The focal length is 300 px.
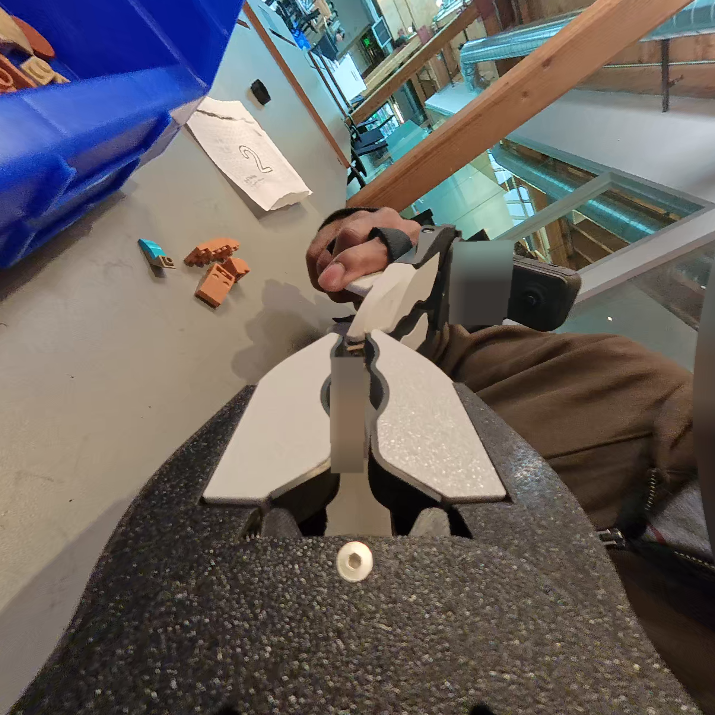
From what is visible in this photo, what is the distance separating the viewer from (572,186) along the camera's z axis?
3173 millimetres

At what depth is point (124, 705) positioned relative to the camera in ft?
0.120

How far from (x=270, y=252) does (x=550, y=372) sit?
0.327m

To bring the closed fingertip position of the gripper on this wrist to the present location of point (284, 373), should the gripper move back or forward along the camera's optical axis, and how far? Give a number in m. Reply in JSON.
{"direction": "back", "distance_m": 0.044}

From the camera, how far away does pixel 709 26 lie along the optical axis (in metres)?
1.535

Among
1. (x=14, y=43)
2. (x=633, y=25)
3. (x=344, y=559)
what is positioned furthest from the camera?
(x=633, y=25)

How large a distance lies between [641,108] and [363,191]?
3.036 metres

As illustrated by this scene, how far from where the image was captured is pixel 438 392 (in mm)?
91

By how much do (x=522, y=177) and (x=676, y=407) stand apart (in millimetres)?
4698

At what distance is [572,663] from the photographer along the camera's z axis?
0.130 feet

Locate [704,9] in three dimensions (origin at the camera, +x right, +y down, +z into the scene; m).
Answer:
(1.767, -1.770, 1.528)

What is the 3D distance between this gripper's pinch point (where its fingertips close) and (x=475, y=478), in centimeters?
8.9

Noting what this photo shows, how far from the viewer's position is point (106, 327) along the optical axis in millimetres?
144

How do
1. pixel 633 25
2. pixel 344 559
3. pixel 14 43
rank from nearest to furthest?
pixel 344 559 → pixel 14 43 → pixel 633 25

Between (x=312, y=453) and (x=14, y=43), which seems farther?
(x=14, y=43)

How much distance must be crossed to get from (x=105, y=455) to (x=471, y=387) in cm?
35.6

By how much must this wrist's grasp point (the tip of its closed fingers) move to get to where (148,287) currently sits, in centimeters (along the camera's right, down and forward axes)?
(-11.9, -3.0, 2.8)

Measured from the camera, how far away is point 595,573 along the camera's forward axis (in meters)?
0.052

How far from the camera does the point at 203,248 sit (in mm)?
203

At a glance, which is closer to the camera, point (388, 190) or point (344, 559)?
point (344, 559)

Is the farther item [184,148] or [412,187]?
[412,187]

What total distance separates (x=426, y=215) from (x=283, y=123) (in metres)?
0.886

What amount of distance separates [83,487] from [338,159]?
158.5 centimetres

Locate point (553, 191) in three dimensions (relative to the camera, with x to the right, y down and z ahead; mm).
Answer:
(2228, -1882, 3402)

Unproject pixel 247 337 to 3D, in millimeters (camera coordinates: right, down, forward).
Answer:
(-82, -15, 224)

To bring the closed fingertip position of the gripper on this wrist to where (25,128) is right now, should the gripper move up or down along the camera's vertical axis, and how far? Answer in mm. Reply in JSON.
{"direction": "up", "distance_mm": 46}

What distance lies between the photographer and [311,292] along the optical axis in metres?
0.348
